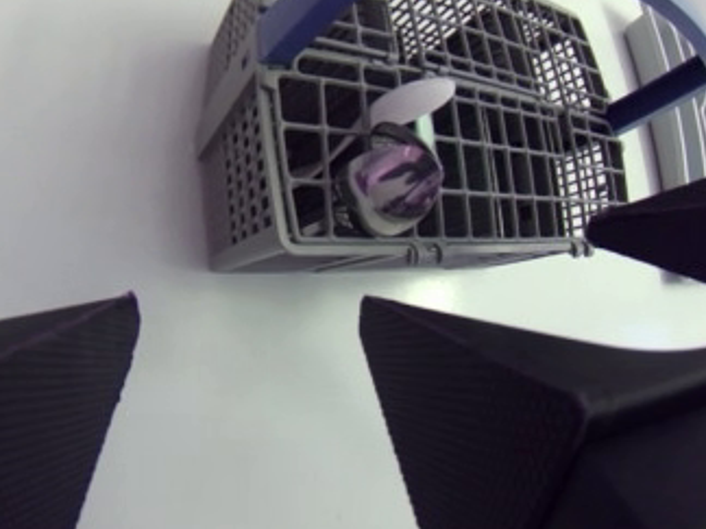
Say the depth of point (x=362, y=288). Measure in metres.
Around 0.305 metres
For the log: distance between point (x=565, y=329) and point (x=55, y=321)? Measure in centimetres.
Around 40.7 centimetres
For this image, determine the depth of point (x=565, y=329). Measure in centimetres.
Around 40.0 centimetres
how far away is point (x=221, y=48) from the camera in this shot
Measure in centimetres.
Around 23.9 centimetres
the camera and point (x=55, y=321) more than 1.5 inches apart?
Yes
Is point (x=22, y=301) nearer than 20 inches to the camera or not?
Yes
